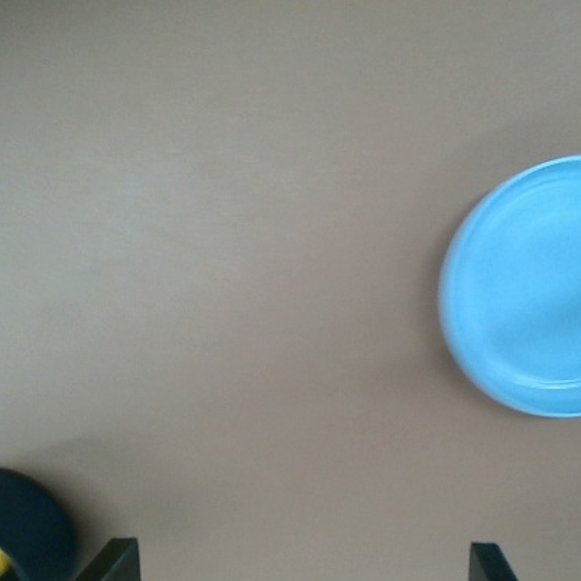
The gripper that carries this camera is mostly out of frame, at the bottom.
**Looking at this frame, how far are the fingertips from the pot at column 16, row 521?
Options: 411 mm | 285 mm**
411 mm

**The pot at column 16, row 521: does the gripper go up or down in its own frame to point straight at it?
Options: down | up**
down

